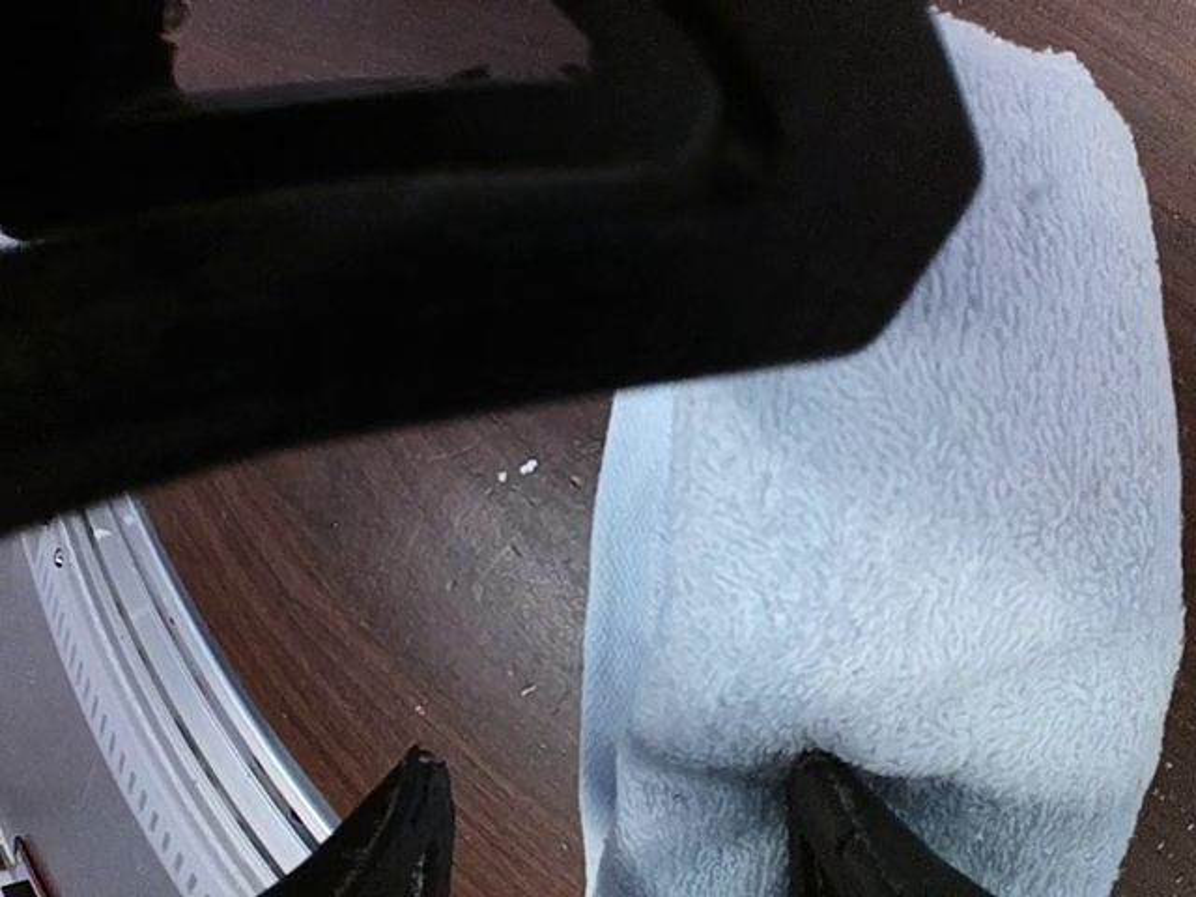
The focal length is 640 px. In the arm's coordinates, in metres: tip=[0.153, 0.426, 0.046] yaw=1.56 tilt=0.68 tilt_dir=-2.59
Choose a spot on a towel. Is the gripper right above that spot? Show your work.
Towel: pixel (894, 559)
Spot straight below the gripper: (632, 771)
Gap right in the picture ≈ 0.043 m
Gap up in the picture ≈ 0.035 m
Picture right, in the arm's axes = (cos(yaw), sin(yaw)) = (cos(1.56), sin(1.56)) = (0.011, 1.000)
Picture up, in the arm's axes = (-sin(yaw), cos(yaw)) = (-1.000, 0.011)
Move = gap right * picture right + gap up * picture up = 0.043 * (0.011, 1.000) + 0.035 * (-1.000, 0.011) = (-0.035, 0.043) m
Goal = tip + move = (0.153, 0.426) + (-0.035, 0.043) = (0.118, 0.469) m
Length of the move = sqrt((-0.035)^2 + 0.043^2) = 0.055 m
Lined up (within 0.02 m)? 0.055 >= 0.02, so no
